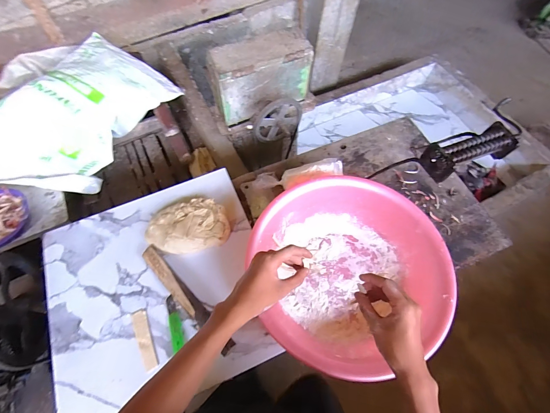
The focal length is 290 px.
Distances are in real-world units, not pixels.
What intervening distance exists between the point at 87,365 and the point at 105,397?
75 millimetres

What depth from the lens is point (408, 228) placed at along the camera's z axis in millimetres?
676

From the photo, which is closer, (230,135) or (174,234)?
(174,234)

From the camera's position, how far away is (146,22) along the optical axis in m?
1.410

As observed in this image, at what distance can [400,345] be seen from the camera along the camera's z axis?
1.287 feet

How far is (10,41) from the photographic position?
4.038 feet

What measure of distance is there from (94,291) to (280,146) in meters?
0.904

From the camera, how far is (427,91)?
7.192ft

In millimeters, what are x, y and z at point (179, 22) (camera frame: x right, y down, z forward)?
(-494, -950, 1497)

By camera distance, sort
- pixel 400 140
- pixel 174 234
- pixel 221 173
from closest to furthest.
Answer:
1. pixel 174 234
2. pixel 221 173
3. pixel 400 140

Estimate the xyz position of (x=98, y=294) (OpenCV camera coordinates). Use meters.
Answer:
(-0.400, 0.200, 0.655)

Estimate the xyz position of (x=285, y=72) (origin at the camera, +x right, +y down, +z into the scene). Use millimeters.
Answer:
(39, -478, 1029)

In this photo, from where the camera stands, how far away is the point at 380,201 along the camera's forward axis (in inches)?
27.40

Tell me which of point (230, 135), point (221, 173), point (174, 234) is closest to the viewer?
point (174, 234)

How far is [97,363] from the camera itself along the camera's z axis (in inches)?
23.27

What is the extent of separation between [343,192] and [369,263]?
18.5 centimetres

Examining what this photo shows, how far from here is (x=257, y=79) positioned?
0.993 metres

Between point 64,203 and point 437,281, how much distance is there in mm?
1148

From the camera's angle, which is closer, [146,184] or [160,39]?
[146,184]

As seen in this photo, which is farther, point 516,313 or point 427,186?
point 516,313

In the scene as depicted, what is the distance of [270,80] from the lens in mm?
1029

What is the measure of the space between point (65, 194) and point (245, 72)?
0.758m

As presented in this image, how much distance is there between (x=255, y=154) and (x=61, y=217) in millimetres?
749
